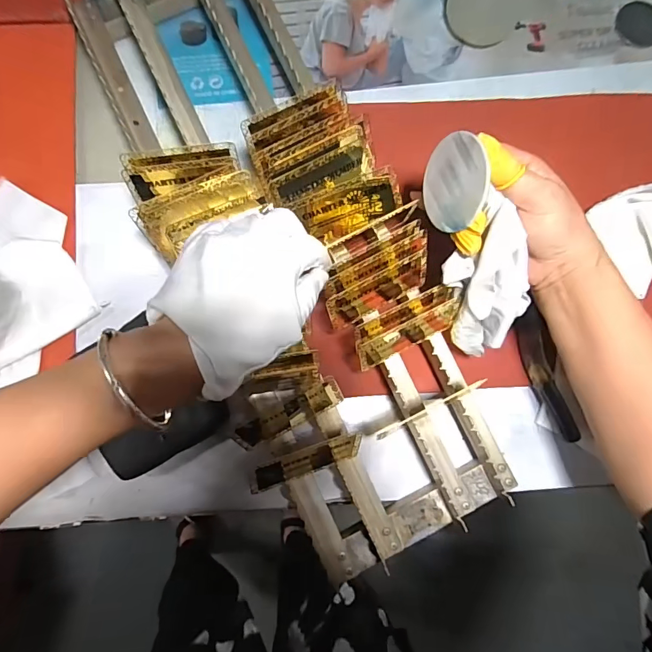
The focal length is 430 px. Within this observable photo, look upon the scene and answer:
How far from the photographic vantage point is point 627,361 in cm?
27.2

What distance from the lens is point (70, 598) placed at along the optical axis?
1165mm

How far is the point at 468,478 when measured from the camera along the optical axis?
0.367 meters

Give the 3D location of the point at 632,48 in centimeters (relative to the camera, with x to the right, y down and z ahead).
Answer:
(32.0, -29.0, 44.8)

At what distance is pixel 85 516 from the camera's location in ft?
1.211

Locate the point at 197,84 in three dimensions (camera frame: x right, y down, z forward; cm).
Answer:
(-12.6, -23.8, 42.2)

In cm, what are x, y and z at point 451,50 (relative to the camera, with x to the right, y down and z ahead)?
(12.8, -28.2, 43.9)

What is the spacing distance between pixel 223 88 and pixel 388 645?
1.856 ft

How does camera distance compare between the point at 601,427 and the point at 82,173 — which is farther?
the point at 82,173

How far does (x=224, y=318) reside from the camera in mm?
218

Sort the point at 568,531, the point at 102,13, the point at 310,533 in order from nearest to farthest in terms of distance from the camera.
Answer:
the point at 310,533 < the point at 102,13 < the point at 568,531

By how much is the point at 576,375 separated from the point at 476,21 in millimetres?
366

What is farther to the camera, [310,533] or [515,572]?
[515,572]

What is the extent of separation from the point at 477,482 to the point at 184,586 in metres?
0.749

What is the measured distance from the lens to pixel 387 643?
41.2cm

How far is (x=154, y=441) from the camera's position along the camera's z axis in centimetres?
35.6

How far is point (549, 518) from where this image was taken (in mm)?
1154

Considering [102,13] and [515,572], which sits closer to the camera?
[102,13]

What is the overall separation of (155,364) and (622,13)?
580mm

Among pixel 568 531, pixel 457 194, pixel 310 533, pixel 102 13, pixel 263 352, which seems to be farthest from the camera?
pixel 568 531

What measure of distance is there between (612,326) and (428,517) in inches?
8.11

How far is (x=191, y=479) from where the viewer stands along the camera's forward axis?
0.376 meters

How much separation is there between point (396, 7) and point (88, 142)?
0.339 m
